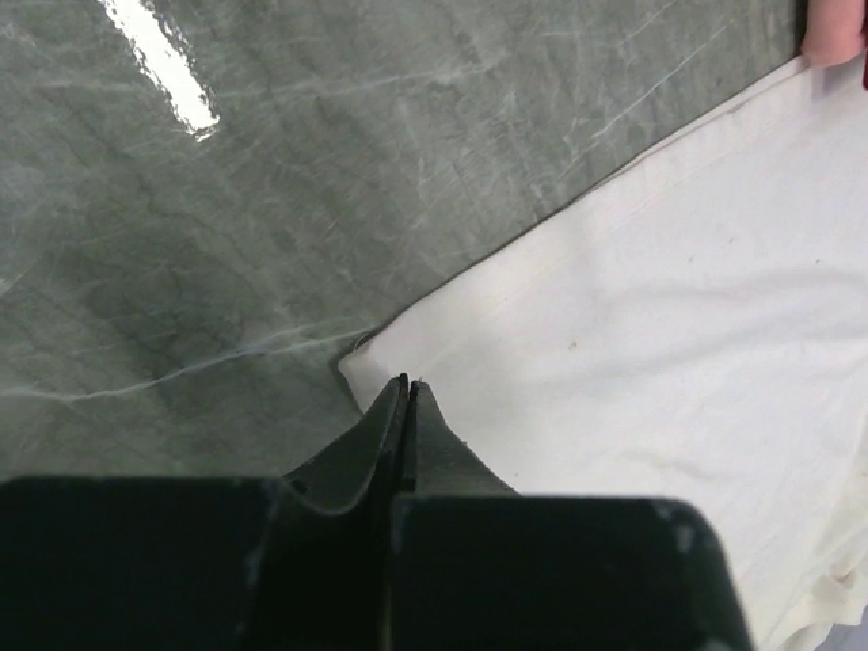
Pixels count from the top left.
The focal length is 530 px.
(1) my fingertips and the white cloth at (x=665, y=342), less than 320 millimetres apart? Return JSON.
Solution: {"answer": true}
